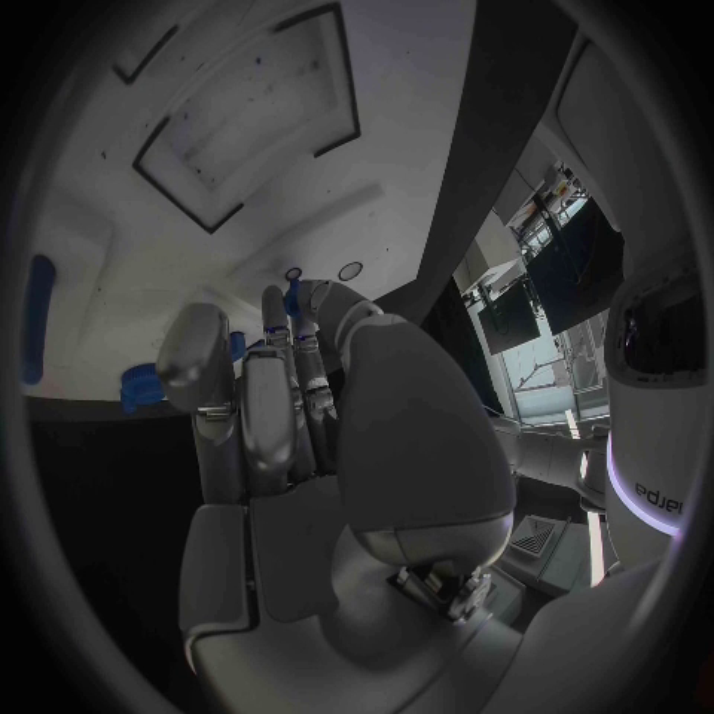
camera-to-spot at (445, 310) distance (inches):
55.9
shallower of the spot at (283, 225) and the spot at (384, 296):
spot at (283, 225)
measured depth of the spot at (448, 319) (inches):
55.7
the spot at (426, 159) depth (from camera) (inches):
3.5
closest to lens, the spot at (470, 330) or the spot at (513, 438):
spot at (513, 438)
